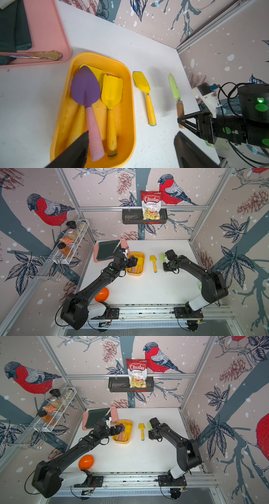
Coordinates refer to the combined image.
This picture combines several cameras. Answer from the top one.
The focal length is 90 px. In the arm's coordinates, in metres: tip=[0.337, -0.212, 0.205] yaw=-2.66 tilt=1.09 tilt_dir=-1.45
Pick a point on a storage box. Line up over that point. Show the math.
Storage box: pixel (130, 104)
Where the gripper would land: (96, 136)
Gap right in the image ≈ 0.081 m
Gap up in the image ≈ 0.075 m
Image right, in the arm's axes = (cos(yaw), sin(yaw)) = (cos(-2.66), sin(-2.66)) = (-0.886, -0.463)
Image up, in the arm's axes = (-sin(yaw), cos(yaw)) = (0.463, -0.886)
Move = gap right × image right + gap up × image up = 0.081 × (-0.886, -0.463) + 0.075 × (0.463, -0.886) = (-0.037, -0.104) m
Goal = tip + move = (0.337, -0.212) + (-0.037, -0.104) = (0.300, -0.316) m
Distance to move = √((-0.037)² + (-0.104)²) = 0.110 m
Already lined up (within 0.02 m)? 0.110 ≥ 0.02, so no
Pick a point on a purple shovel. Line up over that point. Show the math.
Purple shovel: pixel (85, 85)
Where the gripper would land: (96, 136)
Gap right in the image ≈ -0.040 m
Gap up in the image ≈ 0.111 m
Image right, in the arm's axes = (cos(yaw), sin(yaw)) = (cos(-2.66), sin(-2.66)) = (-0.886, -0.463)
Image up, in the arm's axes = (-sin(yaw), cos(yaw)) = (0.463, -0.886)
Move = gap right × image right + gap up × image up = -0.040 × (-0.886, -0.463) + 0.111 × (0.463, -0.886) = (0.087, -0.080) m
Goal = tip + move = (0.337, -0.212) + (0.087, -0.080) = (0.424, -0.292) m
Distance to move = √(0.087² + (-0.080)²) = 0.118 m
Already lined up (within 0.02 m)? 0.118 ≥ 0.02, so no
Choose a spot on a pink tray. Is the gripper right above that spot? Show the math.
Pink tray: pixel (47, 29)
Where the gripper would land: (96, 136)
Gap right in the image ≈ -0.169 m
Gap up in the image ≈ 0.254 m
Image right, in the arm's axes = (cos(yaw), sin(yaw)) = (cos(-2.66), sin(-2.66)) = (-0.886, -0.463)
Image up, in the arm's axes = (-sin(yaw), cos(yaw)) = (0.463, -0.886)
Move = gap right × image right + gap up × image up = -0.169 × (-0.886, -0.463) + 0.254 × (0.463, -0.886) = (0.267, -0.147) m
Goal = tip + move = (0.337, -0.212) + (0.267, -0.147) = (0.604, -0.359) m
Distance to move = √(0.267² + (-0.147)²) = 0.305 m
Lined up (within 0.02 m)? 0.305 ≥ 0.02, so no
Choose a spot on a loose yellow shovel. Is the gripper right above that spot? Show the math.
Loose yellow shovel: pixel (141, 82)
Where the gripper would land: (96, 136)
Gap right in the image ≈ 0.146 m
Gap up in the image ≈ 0.176 m
Image right, in the arm's axes = (cos(yaw), sin(yaw)) = (cos(-2.66), sin(-2.66)) = (-0.886, -0.463)
Image up, in the arm's axes = (-sin(yaw), cos(yaw)) = (0.463, -0.886)
Move = gap right × image right + gap up × image up = 0.146 × (-0.886, -0.463) + 0.176 × (0.463, -0.886) = (-0.048, -0.224) m
Goal = tip + move = (0.337, -0.212) + (-0.048, -0.224) = (0.289, -0.436) m
Distance to move = √((-0.048)² + (-0.224)²) = 0.229 m
Lined up (within 0.02 m)? 0.229 ≥ 0.02, so no
